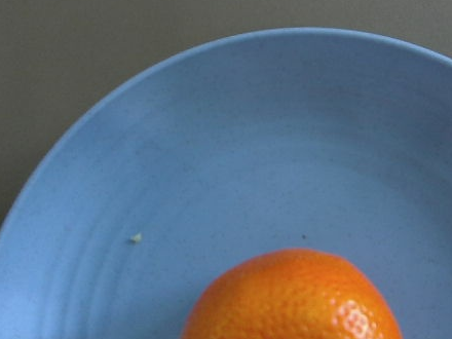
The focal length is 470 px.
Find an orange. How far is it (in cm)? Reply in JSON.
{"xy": [296, 305], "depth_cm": 13.1}
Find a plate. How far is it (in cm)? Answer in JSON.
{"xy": [358, 146], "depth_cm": 18.8}
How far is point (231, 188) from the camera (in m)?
0.191
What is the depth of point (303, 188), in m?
0.189
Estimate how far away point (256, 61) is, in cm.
17.9
